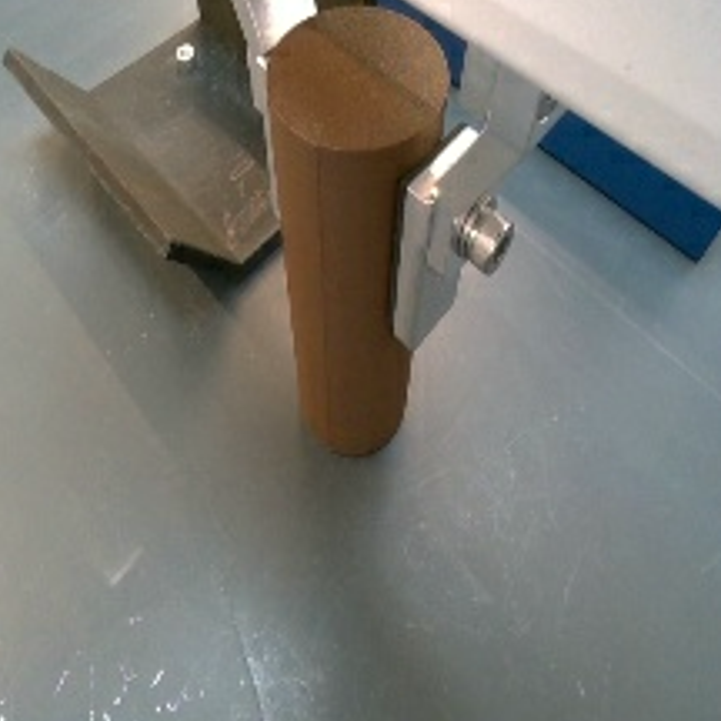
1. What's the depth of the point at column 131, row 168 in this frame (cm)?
roughly 20.5 centimeters
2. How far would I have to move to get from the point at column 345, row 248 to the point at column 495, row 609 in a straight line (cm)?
roughly 10.1 centimeters
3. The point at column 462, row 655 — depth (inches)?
roughly 6.3 inches
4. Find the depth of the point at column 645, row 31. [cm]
roughly 6.3 centimeters
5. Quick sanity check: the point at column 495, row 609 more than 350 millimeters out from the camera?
nope
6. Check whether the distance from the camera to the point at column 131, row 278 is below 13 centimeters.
nope
